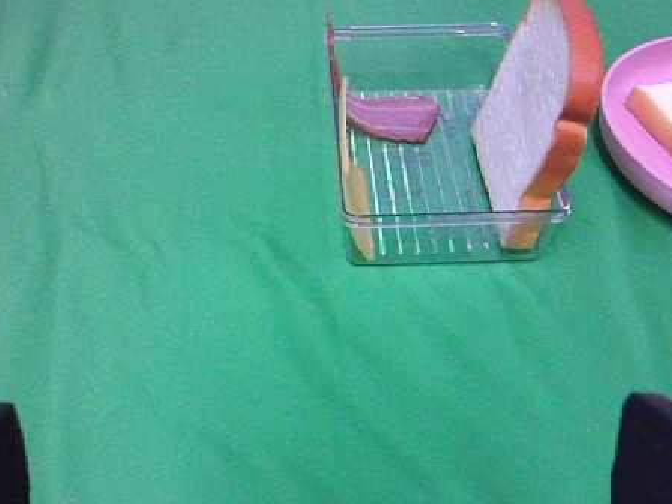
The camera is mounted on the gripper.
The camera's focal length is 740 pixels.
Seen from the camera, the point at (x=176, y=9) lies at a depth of 64cm.
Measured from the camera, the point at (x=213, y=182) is 51cm away.
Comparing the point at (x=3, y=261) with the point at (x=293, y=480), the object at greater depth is the point at (x=3, y=261).
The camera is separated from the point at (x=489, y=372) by 42cm.
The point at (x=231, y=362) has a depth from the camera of 42cm.
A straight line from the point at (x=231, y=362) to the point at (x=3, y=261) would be 16cm long.
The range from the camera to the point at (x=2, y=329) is 42cm.
